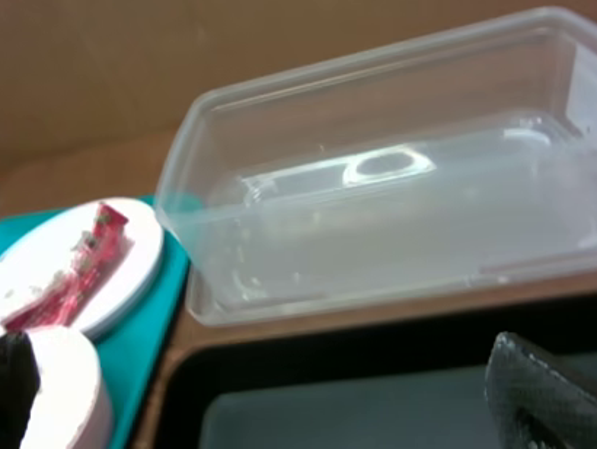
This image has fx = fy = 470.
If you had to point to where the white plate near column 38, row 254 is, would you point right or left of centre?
left
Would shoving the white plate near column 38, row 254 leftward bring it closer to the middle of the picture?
no
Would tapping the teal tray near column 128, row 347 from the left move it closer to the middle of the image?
yes
